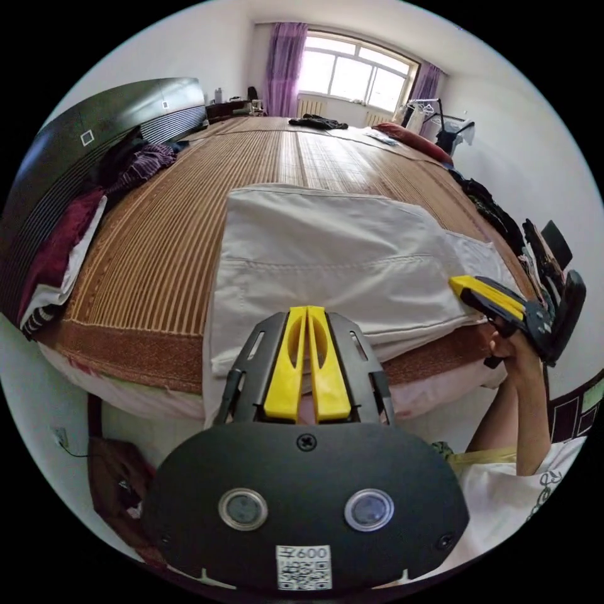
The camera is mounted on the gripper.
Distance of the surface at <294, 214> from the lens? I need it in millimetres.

277 millimetres.

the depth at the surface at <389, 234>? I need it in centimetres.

Around 29.0 centimetres.

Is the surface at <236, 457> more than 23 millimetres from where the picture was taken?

Yep.

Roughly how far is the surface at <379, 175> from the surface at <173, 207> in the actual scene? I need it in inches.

Best guess: 26.4 inches.

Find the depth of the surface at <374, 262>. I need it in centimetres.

Looks like 26.1 centimetres.

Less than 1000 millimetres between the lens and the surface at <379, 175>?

Yep.

